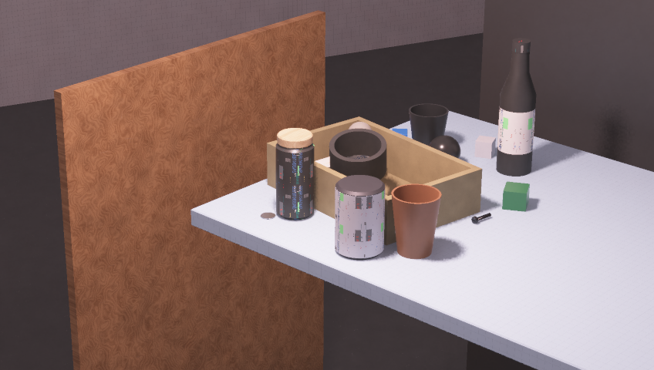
| the spot at (181, 338) distance from viewpoint (meters) | 2.86 |
| the bottle at pixel (517, 115) camera depth (meters) | 2.42 |
| the bottle at pixel (517, 115) / the cup at pixel (415, 219) distance (meters) | 0.38 |
| closer to viewer the spot at (446, 113) vs the can at pixel (359, 216) | can at pixel (359, 216) |
| the block at pixel (485, 146) distance from viewpoint (meters) | 2.53 |
| which farther the cup at pixel (415, 219) or the spot at (466, 158) | spot at (466, 158) |
| the spot at (48, 33) distance from lens (meters) | 5.46 |
| greater camera distance (the spot at (512, 141), the spot at (22, 42)) | spot at (22, 42) |
